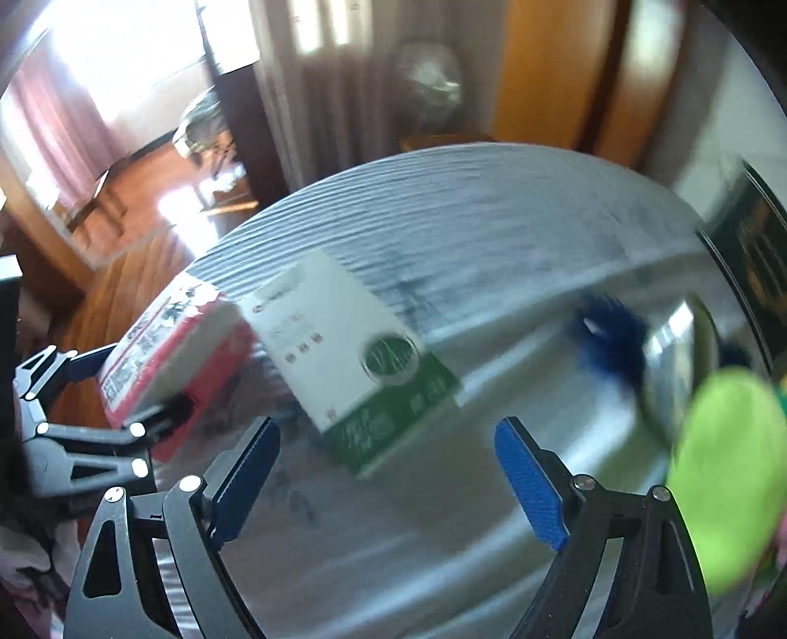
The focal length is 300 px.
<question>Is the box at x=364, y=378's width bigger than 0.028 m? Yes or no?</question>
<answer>yes</answer>
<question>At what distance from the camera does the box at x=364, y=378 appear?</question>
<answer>The z-distance from the camera to the box at x=364, y=378 is 5.6 in.</answer>
